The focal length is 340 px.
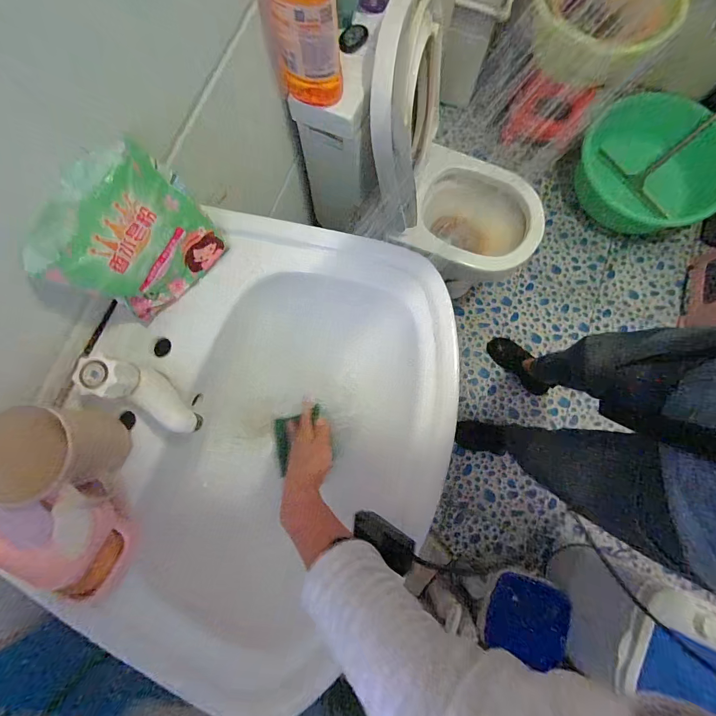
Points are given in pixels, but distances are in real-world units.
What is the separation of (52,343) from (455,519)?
1240 millimetres

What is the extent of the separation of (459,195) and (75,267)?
1096mm

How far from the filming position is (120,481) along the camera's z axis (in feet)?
1.309

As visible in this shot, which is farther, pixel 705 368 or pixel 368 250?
pixel 705 368

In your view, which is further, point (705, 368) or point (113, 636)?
point (705, 368)

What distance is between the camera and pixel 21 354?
1.242 ft

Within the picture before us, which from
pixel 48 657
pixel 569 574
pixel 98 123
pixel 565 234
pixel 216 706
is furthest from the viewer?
pixel 565 234

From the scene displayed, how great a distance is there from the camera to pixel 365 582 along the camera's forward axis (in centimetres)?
26.6

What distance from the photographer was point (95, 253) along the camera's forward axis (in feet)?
1.089

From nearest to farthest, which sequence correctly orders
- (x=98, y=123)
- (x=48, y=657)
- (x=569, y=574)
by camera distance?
1. (x=48, y=657)
2. (x=98, y=123)
3. (x=569, y=574)

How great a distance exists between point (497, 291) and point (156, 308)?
128.9cm

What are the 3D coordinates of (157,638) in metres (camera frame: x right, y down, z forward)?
(-0.217, 0.303, 0.369)

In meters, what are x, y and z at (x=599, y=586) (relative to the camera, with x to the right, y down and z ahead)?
(0.747, 0.707, 1.057)

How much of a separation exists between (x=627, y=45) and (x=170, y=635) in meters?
1.852

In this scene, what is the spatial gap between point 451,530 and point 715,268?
1.499 metres

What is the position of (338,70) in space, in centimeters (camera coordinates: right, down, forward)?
(-3.3, -49.3, 58.5)

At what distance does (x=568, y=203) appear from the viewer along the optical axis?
1.499m

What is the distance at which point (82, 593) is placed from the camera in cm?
36.4

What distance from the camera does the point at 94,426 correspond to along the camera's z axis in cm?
40.0

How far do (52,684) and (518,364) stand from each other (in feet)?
4.596

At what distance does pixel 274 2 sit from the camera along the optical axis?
49.5 centimetres

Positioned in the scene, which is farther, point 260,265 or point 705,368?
point 705,368

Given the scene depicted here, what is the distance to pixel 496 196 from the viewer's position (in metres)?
1.115
